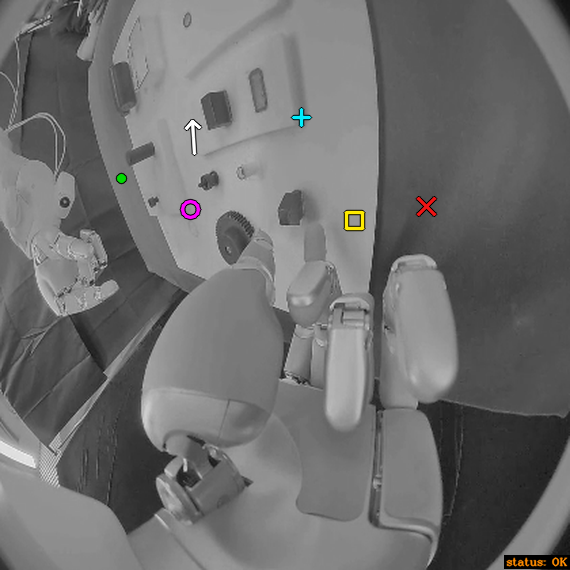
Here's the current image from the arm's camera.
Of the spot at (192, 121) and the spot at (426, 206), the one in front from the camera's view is the spot at (426, 206).
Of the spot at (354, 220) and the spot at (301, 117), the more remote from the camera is the spot at (354, 220).
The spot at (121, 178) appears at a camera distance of 353 millimetres.
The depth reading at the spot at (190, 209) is 232 millimetres.
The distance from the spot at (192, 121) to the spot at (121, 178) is 423 millimetres.
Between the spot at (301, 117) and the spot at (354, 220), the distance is 69 millimetres.
